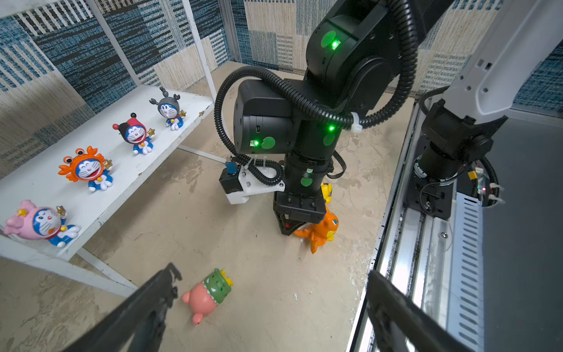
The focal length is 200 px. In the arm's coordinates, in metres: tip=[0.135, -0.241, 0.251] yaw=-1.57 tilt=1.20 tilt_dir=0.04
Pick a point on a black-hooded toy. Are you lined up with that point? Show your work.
Black-hooded toy: pixel (133, 132)
Where the gripper would land, going straight down: (288, 333)
Gap right in the image: about -0.178 m
Gap up in the image: about 0.182 m
Image right, in the arm's axes = (cos(yaw), sin(yaw)) = (cos(-1.57), sin(-1.57)) = (0.001, -1.000)
Image up, in the arm's axes = (-sin(yaw), cos(yaw)) = (1.000, 0.001)
Move = gap right * image right + gap up * image up = -0.178 * (0.001, -1.000) + 0.182 * (1.000, 0.001) = (0.182, 0.178) m
Goal = tip + move = (0.135, -0.241) + (0.182, 0.178) = (0.317, -0.063) m
Distance to move = sqrt(0.182^2 + 0.178^2) = 0.255 m
Lined up (within 0.02 m)? 0.255 >= 0.02, so no
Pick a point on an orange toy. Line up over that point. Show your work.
Orange toy: pixel (319, 232)
Where the gripper would land, going straight down: (288, 333)
Gap right in the image: about 0.060 m
Gap up in the image: about 0.116 m
Image right, in the arm's axes = (cos(yaw), sin(yaw)) = (cos(-1.57), sin(-1.57)) = (0.001, -1.000)
Image up, in the arm's axes = (-sin(yaw), cos(yaw)) = (1.000, 0.001)
Move = gap right * image right + gap up * image up = 0.060 * (0.001, -1.000) + 0.116 * (1.000, 0.001) = (0.116, -0.060) m
Goal = tip + move = (0.135, -0.241) + (0.116, -0.060) = (0.251, -0.301) m
Distance to move = sqrt(0.116^2 + (-0.060)^2) = 0.131 m
Lined up before the move (within 0.02 m)? 0.131 >= 0.02, so no
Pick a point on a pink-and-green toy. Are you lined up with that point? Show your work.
Pink-and-green toy: pixel (210, 292)
Where the gripper would land, going straight down: (288, 333)
Gap right in the image: about -0.106 m
Gap up in the image: about 0.043 m
Image right, in the arm's axes = (cos(yaw), sin(yaw)) = (cos(-1.57), sin(-1.57)) = (0.001, -1.000)
Image up, in the arm's axes = (-sin(yaw), cos(yaw)) = (1.000, 0.001)
Move = gap right * image right + gap up * image up = -0.106 * (0.001, -1.000) + 0.043 * (1.000, 0.001) = (0.043, 0.106) m
Goal = tip + move = (0.135, -0.241) + (0.043, 0.106) = (0.178, -0.135) m
Distance to move = sqrt(0.043^2 + 0.106^2) = 0.114 m
Lined up (within 0.02 m)? 0.114 >= 0.02, so no
